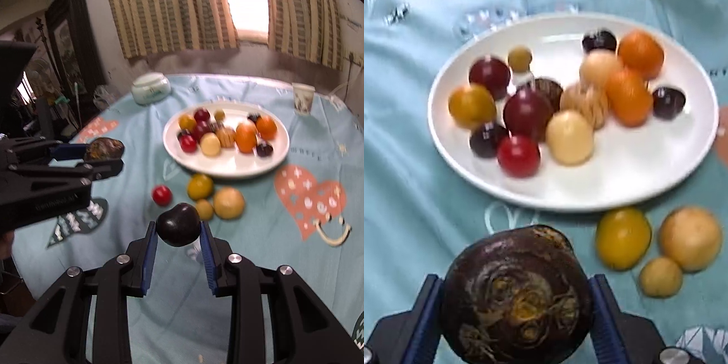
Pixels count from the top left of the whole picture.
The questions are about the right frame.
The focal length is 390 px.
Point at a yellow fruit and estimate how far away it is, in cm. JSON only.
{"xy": [623, 239], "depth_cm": 24.3}
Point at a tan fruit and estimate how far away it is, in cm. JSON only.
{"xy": [690, 239], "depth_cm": 23.7}
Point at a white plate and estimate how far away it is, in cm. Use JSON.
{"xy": [666, 162], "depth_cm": 29.6}
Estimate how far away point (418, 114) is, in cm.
37.3
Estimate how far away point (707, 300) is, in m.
0.237
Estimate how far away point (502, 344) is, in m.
0.101
